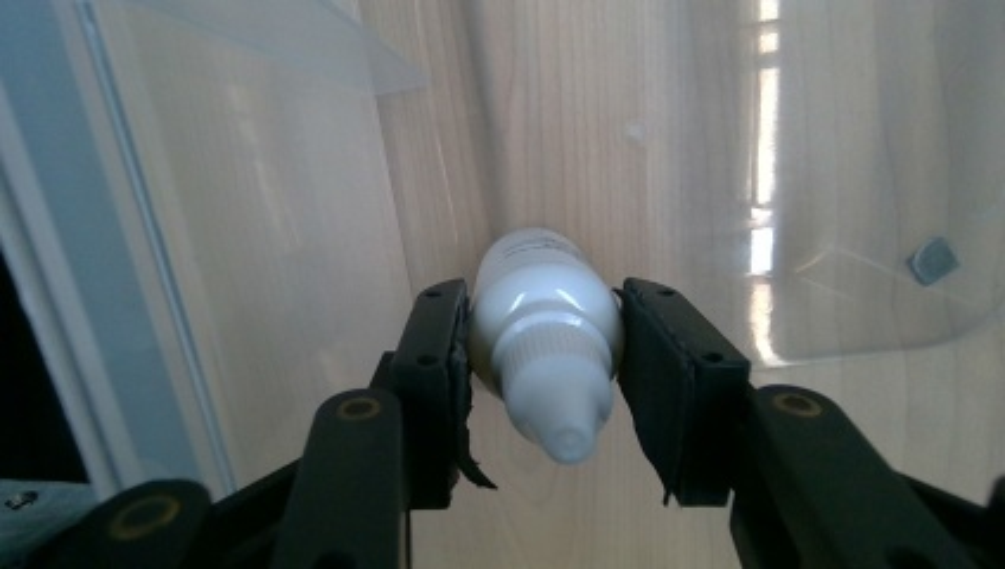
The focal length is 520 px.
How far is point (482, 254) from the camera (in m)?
0.150
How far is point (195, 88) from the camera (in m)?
0.142
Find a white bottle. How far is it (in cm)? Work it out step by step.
Position in the image: (546, 316)
Edge pixels: (470, 332), (617, 357)
Size in pixels = √((617 − 470)² + (357 − 332)²) = 149 px
Physical size ≈ 2.5 cm
Distance = focal length × physical size / size in pixels = 520 × 2.5 / 149 = 8.7 cm
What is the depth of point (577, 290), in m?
0.088
